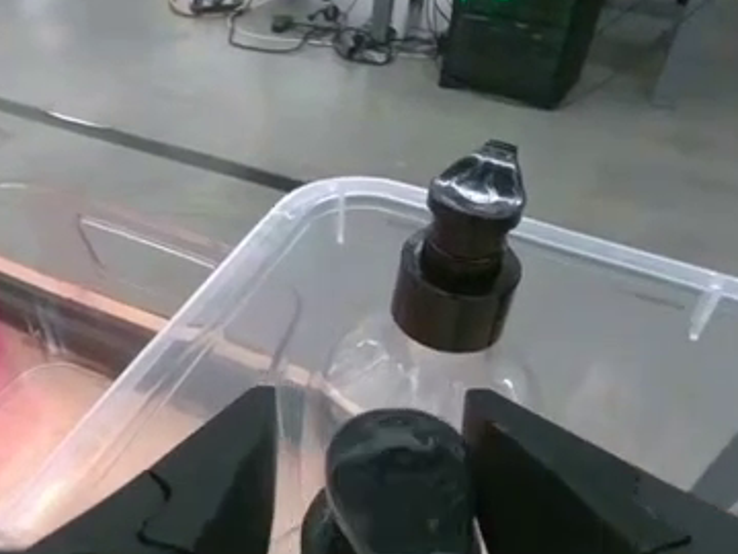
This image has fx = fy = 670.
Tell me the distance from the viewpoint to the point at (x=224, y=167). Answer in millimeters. ~2161 mm.
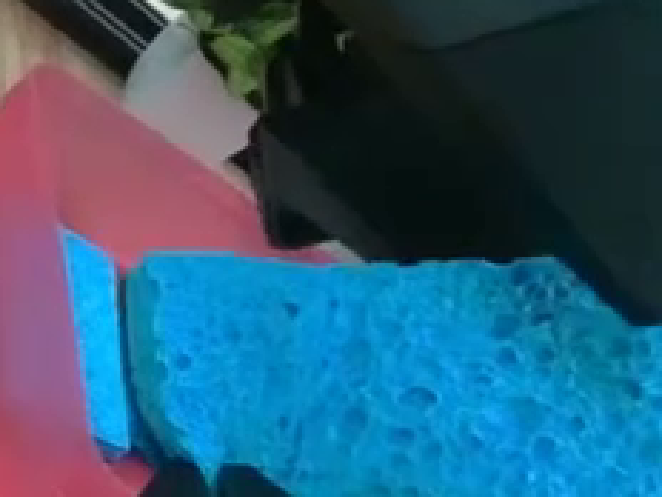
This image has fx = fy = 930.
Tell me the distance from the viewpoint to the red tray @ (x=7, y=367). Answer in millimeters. ~300 mm.
